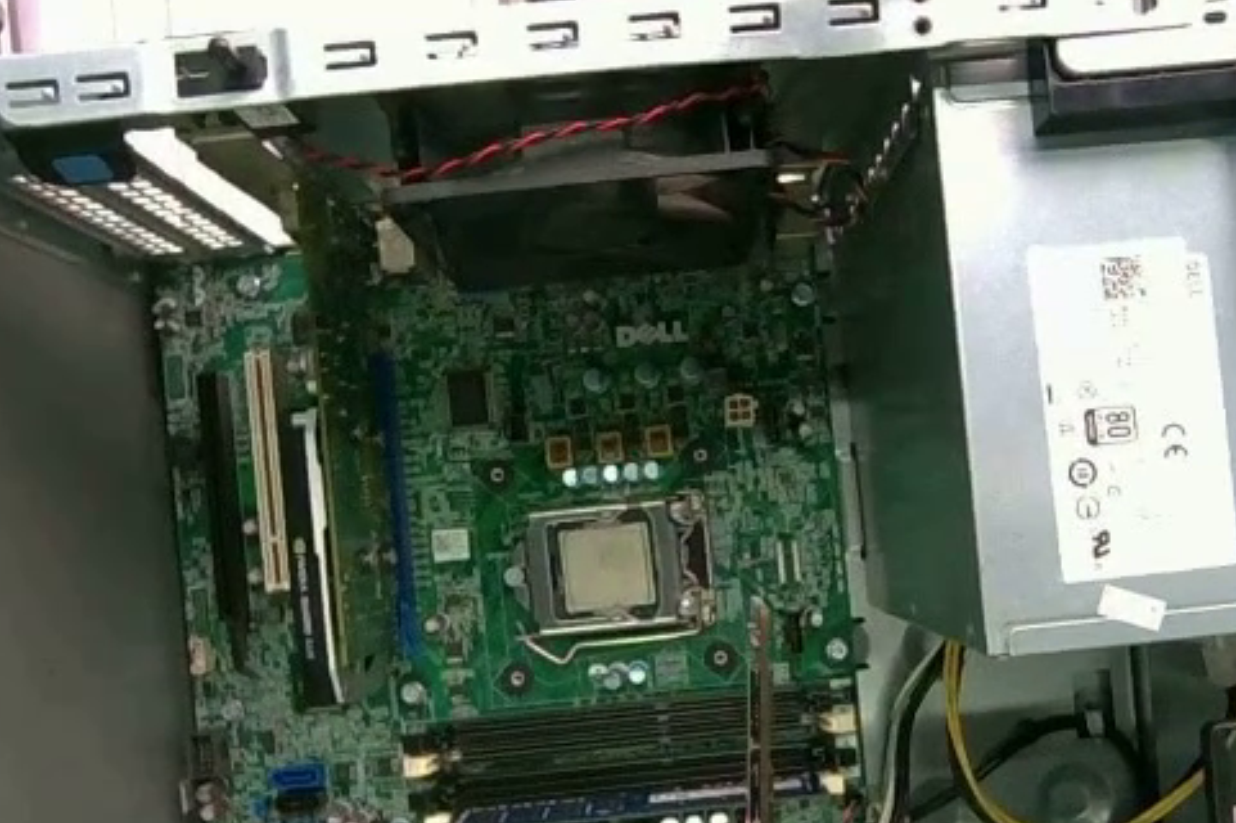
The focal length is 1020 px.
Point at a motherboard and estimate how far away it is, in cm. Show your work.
Position in the image: (489, 525)
Edges: (183, 564), (842, 515)
Apparent span = √((842 - 183)² + (564 - 515)²) = 661 px
True span ≈ 24.3 cm
Depth = focal length × true span / apparent span = 1020 × 24.3 / 661 = 37.5 cm
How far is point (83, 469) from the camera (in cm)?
32.3
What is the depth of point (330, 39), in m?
0.218
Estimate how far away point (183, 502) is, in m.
0.371
